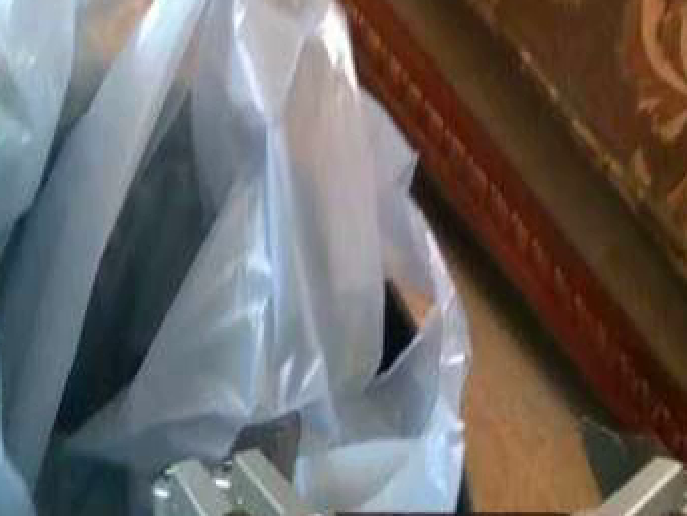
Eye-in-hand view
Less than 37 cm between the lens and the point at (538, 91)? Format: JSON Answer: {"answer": false}
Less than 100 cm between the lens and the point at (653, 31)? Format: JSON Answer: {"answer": true}
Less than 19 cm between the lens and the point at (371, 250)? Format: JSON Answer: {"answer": false}
